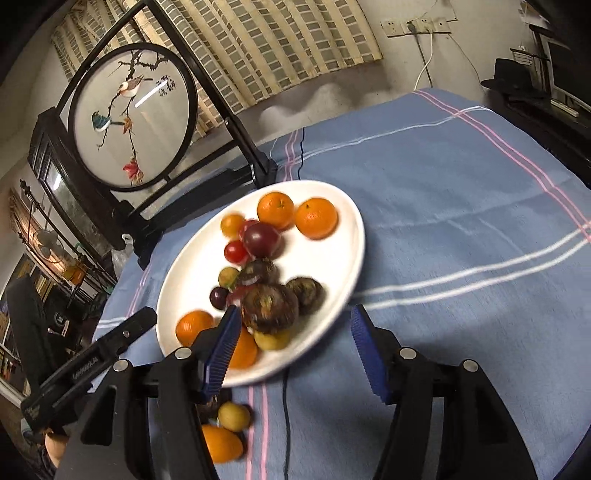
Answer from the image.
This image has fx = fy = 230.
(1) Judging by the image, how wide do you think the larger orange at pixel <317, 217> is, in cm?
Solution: 4.2 centimetres
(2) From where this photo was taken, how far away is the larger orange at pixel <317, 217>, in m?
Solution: 0.218 metres
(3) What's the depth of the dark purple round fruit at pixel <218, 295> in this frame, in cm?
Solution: 20.8 centimetres
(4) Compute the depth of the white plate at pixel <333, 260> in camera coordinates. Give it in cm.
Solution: 21.1 centimetres
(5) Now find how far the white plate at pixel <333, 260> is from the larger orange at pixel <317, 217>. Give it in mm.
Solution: 45 millimetres
